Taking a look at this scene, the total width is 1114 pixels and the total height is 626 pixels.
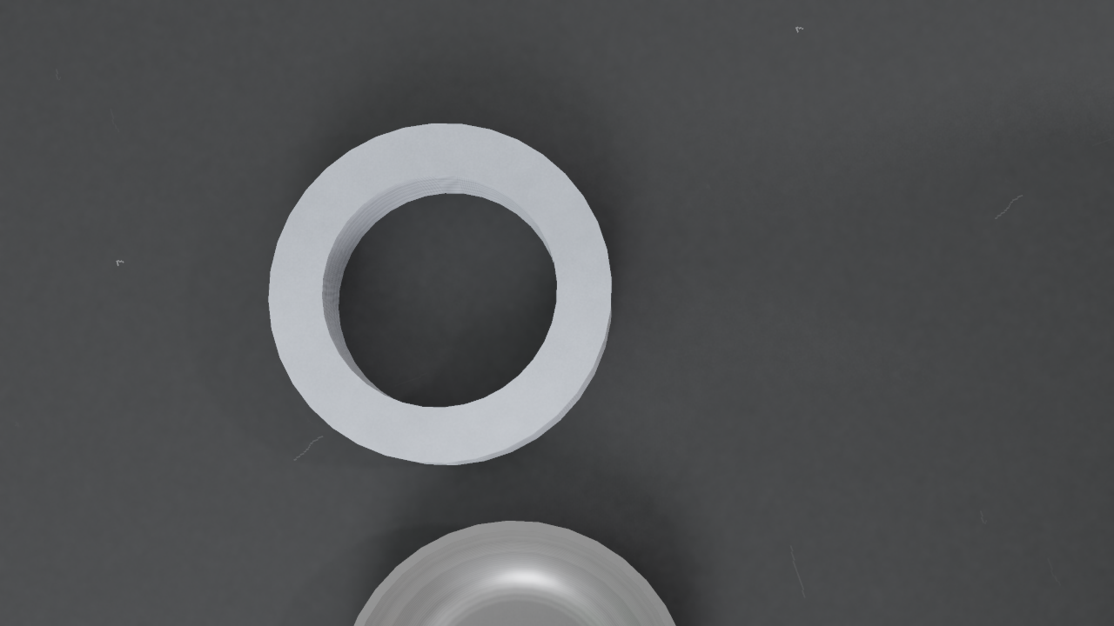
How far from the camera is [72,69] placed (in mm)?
440

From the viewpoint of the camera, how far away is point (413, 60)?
434 millimetres

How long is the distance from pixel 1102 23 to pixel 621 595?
0.25 meters

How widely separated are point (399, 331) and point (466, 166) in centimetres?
6.2

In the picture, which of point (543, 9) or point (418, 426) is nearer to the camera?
point (418, 426)

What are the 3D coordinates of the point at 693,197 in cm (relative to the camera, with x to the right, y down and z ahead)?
(4.7, -3.9, 42.2)

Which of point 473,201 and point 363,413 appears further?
point 473,201

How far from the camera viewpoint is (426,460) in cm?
38.9

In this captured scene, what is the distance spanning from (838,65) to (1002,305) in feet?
0.32

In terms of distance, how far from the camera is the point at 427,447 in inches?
15.32

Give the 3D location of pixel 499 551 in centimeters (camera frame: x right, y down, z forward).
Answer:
(-1.8, 7.6, 39.4)

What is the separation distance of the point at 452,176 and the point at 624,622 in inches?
6.06

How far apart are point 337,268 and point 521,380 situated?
7.6cm

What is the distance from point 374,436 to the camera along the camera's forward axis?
39.1 cm

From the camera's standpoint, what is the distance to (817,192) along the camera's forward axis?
1.378 feet

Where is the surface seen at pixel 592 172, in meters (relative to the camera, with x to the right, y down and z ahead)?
(0.012, -0.048, 0.425)

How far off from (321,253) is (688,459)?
5.43 inches

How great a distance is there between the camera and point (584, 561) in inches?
15.38

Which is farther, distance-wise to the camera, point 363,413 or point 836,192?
point 836,192

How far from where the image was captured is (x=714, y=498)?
1.332 feet

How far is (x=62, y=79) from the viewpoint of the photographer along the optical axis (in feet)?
1.44
